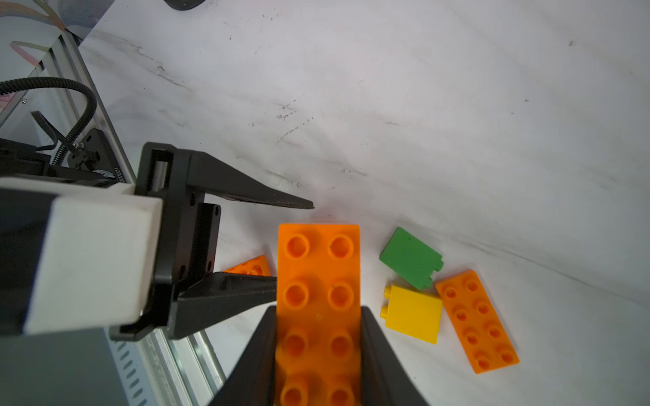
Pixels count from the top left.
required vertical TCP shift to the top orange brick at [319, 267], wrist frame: Up by 2.9 cm.
